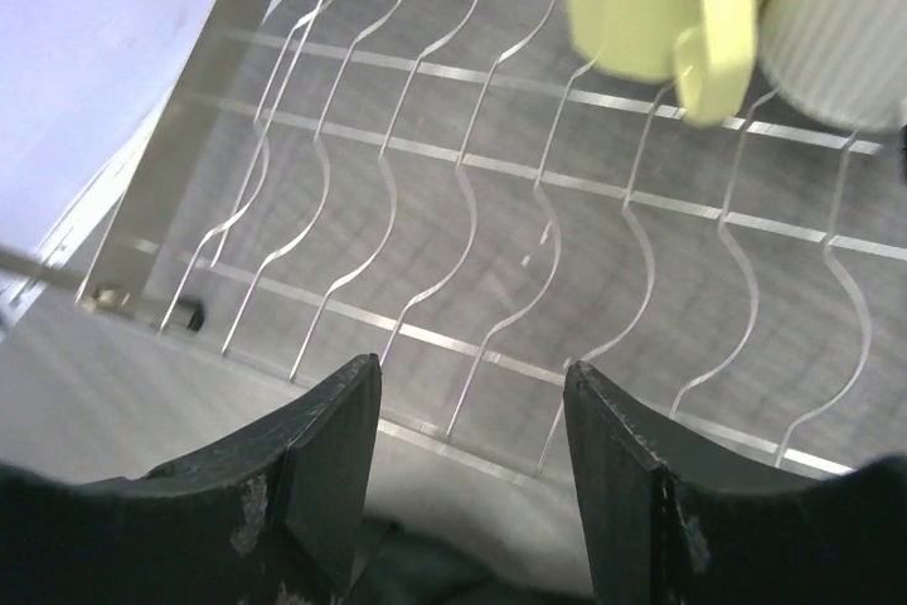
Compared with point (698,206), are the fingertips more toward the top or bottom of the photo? The fingertips are nearer the bottom of the photo than point (698,206).
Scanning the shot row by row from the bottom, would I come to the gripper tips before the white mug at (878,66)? Yes.
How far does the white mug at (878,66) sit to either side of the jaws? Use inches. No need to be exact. I'd say 5 inches right.
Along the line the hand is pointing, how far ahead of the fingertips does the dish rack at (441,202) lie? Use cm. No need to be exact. 15 centimetres.
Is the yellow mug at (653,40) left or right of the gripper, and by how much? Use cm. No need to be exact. For the yellow mug at (653,40): 7 centimetres right.
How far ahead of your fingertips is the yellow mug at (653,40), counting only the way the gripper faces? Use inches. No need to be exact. Looks like 5 inches.
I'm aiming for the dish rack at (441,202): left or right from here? left
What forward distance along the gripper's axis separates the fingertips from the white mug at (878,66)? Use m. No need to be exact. Roughly 0.09 metres.
